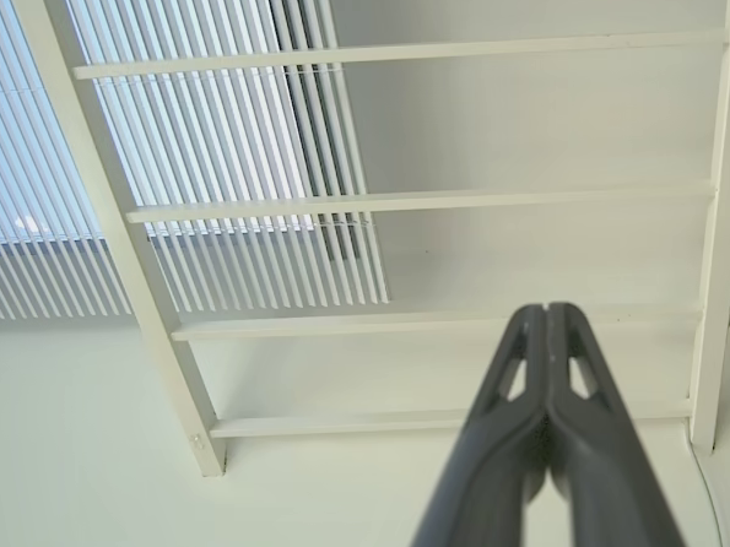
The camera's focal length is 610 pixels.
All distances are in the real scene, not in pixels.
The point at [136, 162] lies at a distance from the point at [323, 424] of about 50.0 centimeters.
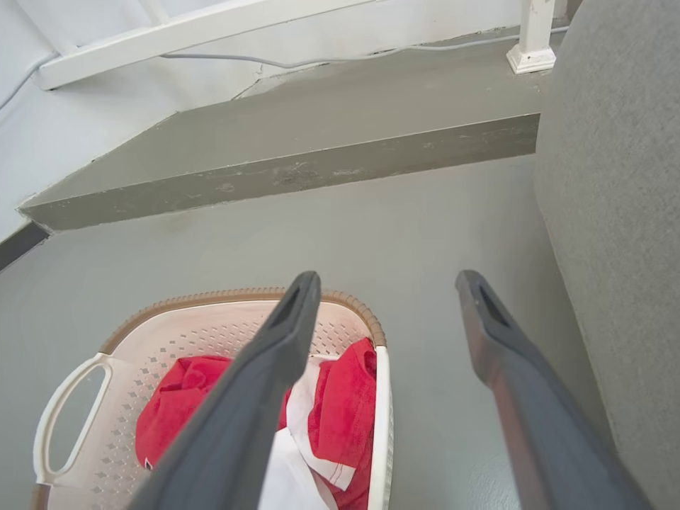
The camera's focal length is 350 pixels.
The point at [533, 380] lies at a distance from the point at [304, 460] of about 30.4 centimeters.
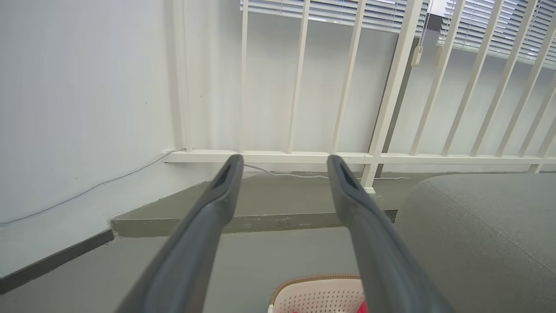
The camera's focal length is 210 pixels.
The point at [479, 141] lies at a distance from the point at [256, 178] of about 109.9 centimeters.
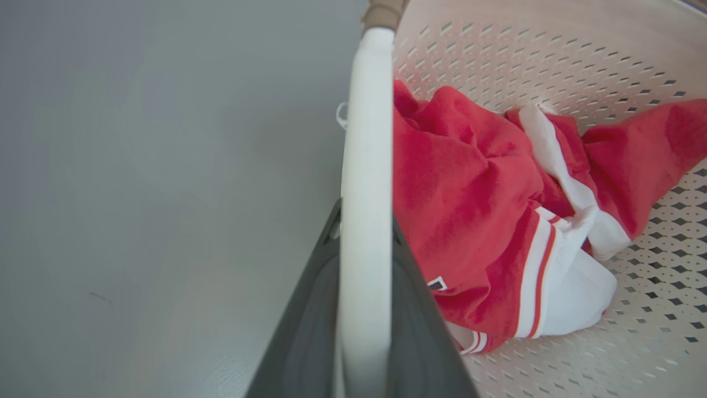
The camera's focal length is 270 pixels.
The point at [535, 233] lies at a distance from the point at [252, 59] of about 25.4 centimeters.
